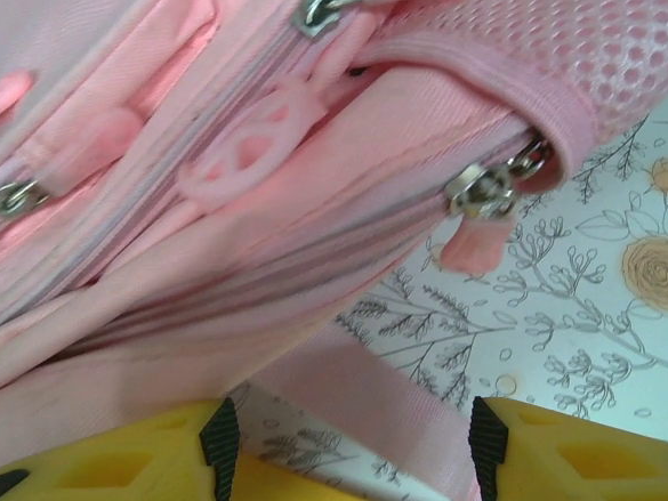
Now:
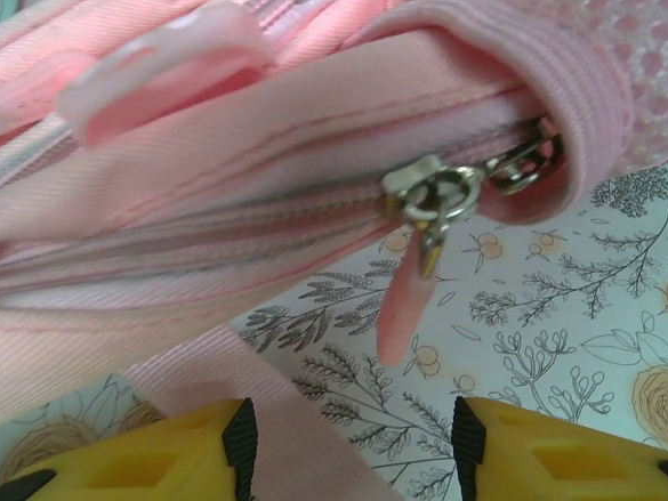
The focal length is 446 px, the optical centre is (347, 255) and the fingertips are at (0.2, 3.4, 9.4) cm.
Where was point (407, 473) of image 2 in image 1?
[433, 350]
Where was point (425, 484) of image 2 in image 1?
[449, 356]
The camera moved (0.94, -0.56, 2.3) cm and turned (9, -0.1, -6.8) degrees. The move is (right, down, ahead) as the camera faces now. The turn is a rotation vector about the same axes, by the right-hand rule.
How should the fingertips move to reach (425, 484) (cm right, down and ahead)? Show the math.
Same point in image 1: (449, 356)
Lens distortion: small
Corrected for the turn = (449, 356) rotated by (-9, 0.1, 6.8) degrees = (438, 445)
Disparity in y = 445 - 484 = -39 px
Pixels from centre = 445 - 255 = 190 px
Depth = (focal length * move down - pixels from centre * move ahead) / disparity = (446 * (-0.56) - 190 * 2.3) / (-39) = (-249.76 - 437) / (-39) = -686.76 / (-39) = 17.6 cm
Right of the camera = (x - centre x) * depth / focal length = (425 - 347) * 17.6 / 446 = 3.1 cm
Down from the camera = (y - centre y) * depth / focal length = (484 - 255) * 17.6 / 446 = 9.0 cm
Offset = (right, down, depth) - fingertips = (3.1, 9.0, 17.6) - (0.2, 3.4, 9.4) = (2.9, 5.6, 8.2) cm
Between the fingers? no
